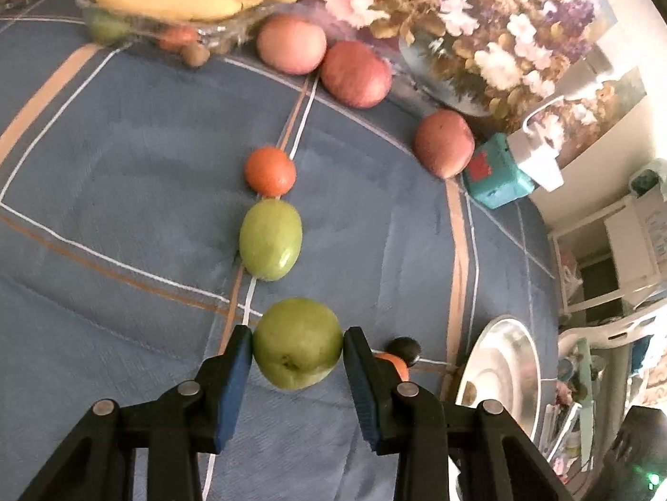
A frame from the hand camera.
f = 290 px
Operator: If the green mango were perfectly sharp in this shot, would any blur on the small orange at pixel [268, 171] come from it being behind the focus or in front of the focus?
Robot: behind the focus
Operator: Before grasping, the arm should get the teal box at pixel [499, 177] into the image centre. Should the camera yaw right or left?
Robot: right
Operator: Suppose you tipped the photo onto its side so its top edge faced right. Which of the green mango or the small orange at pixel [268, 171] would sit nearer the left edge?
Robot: the green mango
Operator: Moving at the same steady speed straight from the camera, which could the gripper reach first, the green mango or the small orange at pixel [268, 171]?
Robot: the green mango
